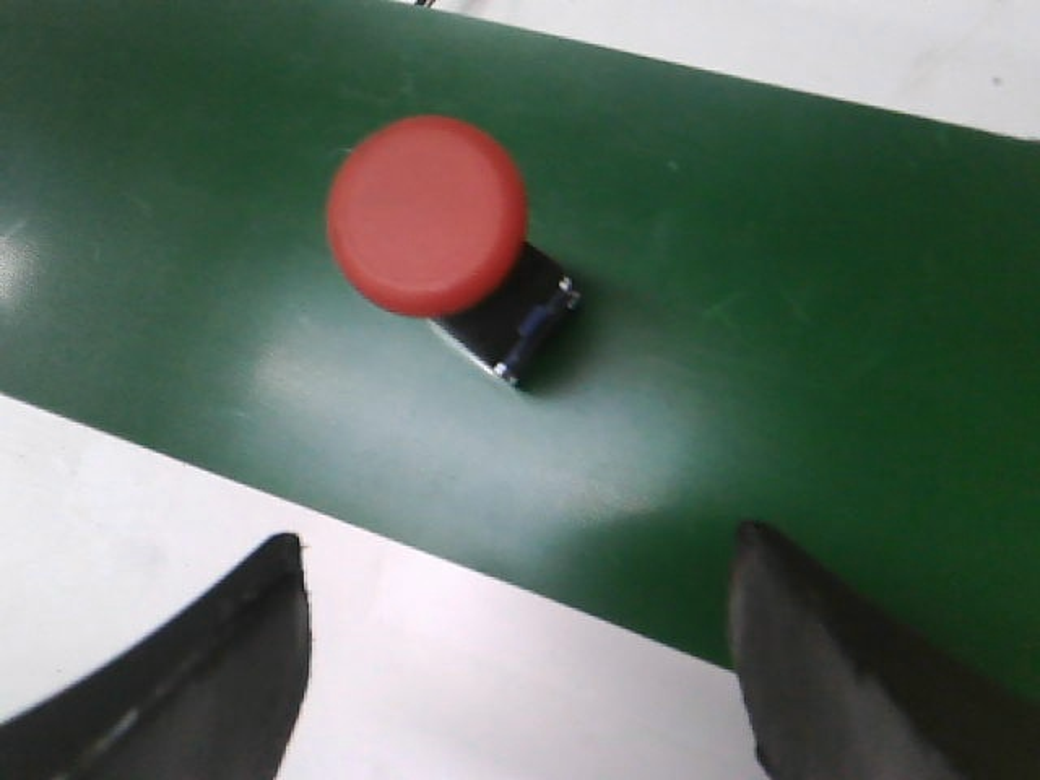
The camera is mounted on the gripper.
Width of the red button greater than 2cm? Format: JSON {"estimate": true}
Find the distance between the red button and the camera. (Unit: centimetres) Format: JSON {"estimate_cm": 13.6}
